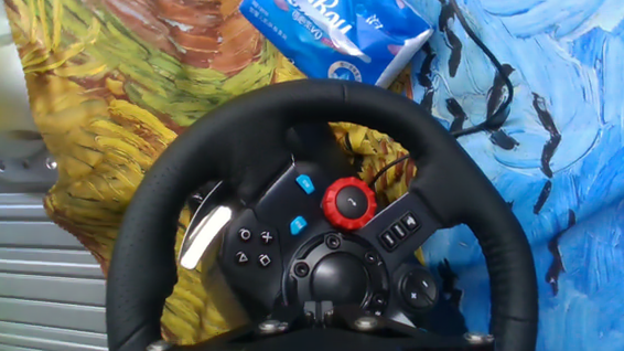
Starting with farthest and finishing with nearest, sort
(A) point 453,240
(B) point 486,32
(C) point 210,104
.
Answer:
(C) point 210,104, (A) point 453,240, (B) point 486,32

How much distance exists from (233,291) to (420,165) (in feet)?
0.524

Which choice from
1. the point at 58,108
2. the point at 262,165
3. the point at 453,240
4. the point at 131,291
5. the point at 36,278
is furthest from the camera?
the point at 36,278

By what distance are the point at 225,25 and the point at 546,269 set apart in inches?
15.21

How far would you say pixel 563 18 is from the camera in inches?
15.43

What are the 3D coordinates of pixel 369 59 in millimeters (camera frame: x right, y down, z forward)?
(48, -97, 413)

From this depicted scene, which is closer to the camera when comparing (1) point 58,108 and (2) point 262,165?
(2) point 262,165

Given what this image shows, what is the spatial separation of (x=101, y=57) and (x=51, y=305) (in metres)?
0.382

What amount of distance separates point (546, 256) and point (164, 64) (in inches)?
16.88

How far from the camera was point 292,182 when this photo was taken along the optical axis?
339 millimetres

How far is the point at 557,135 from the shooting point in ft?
1.356

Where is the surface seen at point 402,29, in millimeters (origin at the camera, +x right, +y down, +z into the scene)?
(76, -122, 415)

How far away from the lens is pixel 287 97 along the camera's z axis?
0.334 metres

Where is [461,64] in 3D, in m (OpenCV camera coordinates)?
(0.129, -0.096, 0.427)

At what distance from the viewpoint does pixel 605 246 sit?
42.6 centimetres

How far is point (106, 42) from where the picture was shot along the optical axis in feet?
1.846

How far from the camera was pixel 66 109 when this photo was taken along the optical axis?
59.2 cm

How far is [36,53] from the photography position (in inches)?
22.87

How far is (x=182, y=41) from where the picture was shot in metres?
0.526

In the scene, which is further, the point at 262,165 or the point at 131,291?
the point at 262,165

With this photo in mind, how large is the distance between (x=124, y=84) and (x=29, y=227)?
0.934 ft

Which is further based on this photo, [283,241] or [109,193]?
[109,193]

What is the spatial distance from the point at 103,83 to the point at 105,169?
9.9 centimetres
